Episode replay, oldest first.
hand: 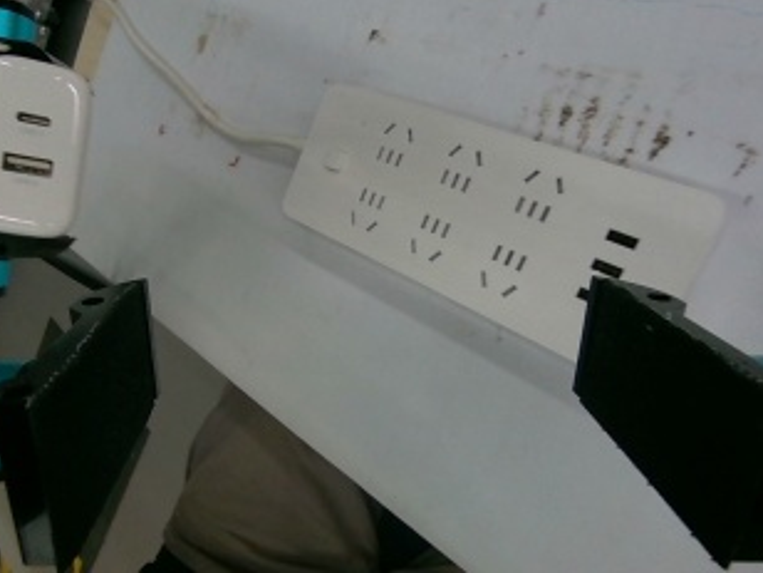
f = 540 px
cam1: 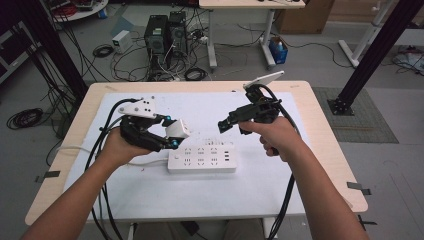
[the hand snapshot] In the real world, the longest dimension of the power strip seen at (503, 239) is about 0.213 metres.
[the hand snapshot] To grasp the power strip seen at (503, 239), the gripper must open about 0.086 metres.
